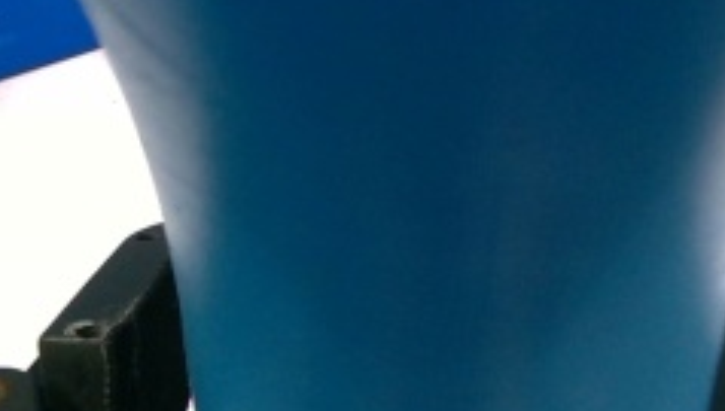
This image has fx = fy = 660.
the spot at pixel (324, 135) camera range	4.5 centimeters
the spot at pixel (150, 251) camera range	8.8 centimeters
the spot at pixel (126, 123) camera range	28.1 centimeters
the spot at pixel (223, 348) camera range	6.1 centimeters
